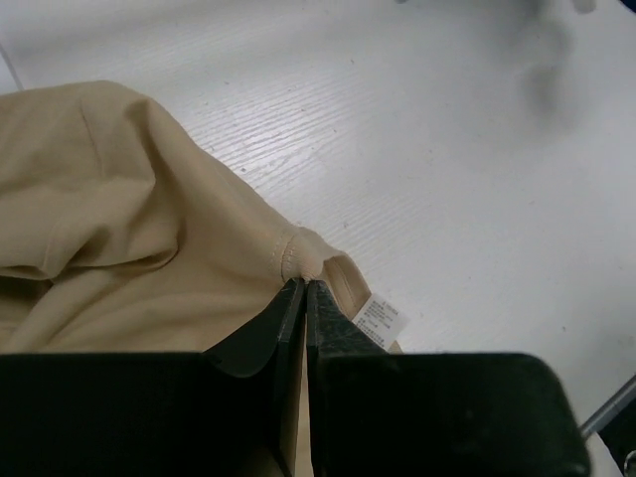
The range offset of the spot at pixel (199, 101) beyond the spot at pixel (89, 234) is 2.8 in.
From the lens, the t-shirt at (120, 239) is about 8.0 in away.
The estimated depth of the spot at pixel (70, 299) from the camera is 8.1 in.
